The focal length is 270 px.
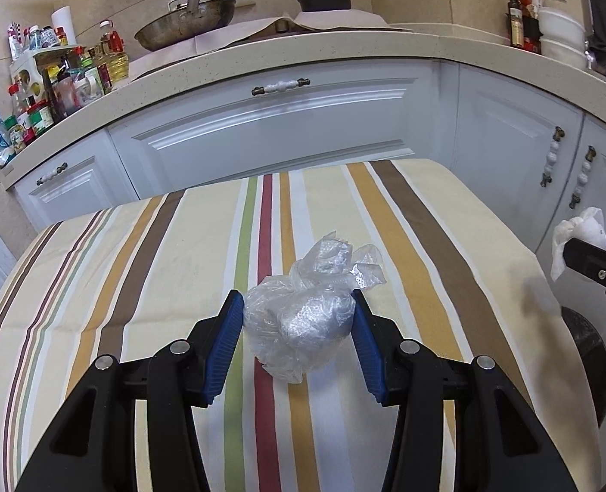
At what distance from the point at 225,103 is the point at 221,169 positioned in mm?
152

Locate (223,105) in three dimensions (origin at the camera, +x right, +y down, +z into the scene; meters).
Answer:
(-0.160, -0.282, 0.465)

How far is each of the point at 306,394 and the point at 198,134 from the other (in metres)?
0.526

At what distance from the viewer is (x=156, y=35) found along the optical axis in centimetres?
44.6

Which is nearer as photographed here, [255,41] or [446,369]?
[446,369]

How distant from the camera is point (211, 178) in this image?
563mm

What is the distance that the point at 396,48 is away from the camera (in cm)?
43.2

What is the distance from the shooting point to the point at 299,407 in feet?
0.439

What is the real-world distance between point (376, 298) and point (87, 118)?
0.614m

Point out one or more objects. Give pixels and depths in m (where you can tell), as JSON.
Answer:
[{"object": "wok", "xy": [184, 22], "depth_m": 0.434}, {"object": "beige counter", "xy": [296, 48], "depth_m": 0.405}, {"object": "striped tablecloth", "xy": [145, 263], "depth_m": 0.243}, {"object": "crumpled clear plastic bag", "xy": [309, 319]}]

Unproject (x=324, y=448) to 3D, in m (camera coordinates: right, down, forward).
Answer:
(0.013, 0.111, 0.114)

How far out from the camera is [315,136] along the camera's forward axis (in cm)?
55.6

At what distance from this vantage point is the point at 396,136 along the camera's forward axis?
60.7cm

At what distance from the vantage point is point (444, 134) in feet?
1.964

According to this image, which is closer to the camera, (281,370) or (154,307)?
(281,370)

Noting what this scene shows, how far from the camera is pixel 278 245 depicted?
238 mm

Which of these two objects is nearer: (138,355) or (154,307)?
(138,355)

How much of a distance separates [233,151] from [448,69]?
1.845 feet
